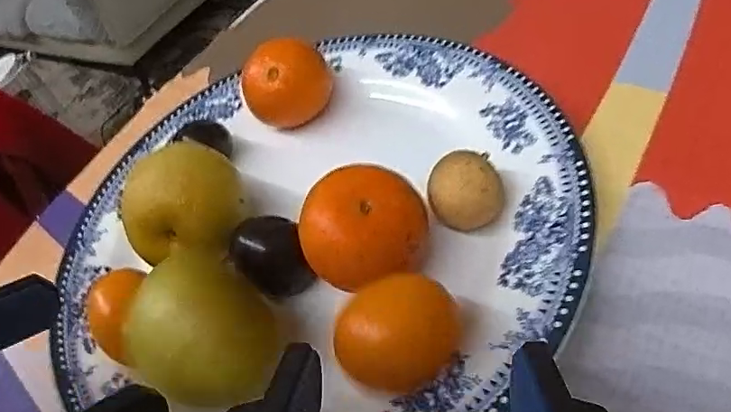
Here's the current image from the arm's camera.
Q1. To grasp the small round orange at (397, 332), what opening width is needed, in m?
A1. 0.035 metres

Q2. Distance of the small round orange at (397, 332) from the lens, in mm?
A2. 144 millimetres

